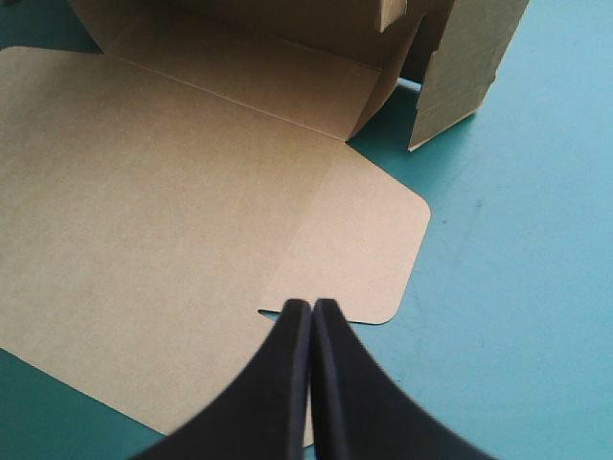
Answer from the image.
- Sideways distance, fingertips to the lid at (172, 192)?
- Left 119mm
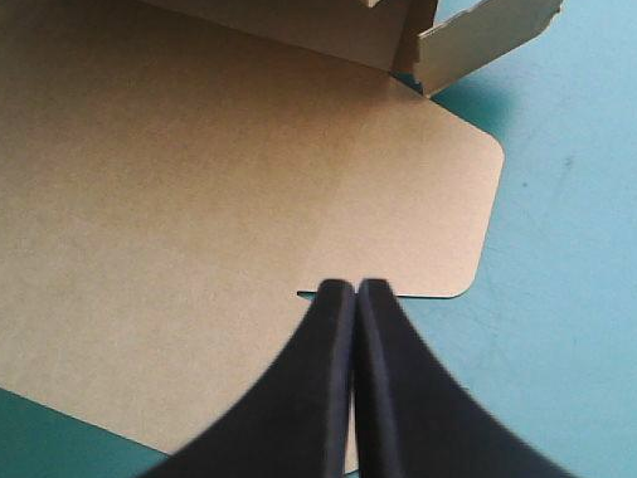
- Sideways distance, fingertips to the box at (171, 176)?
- Left 118mm
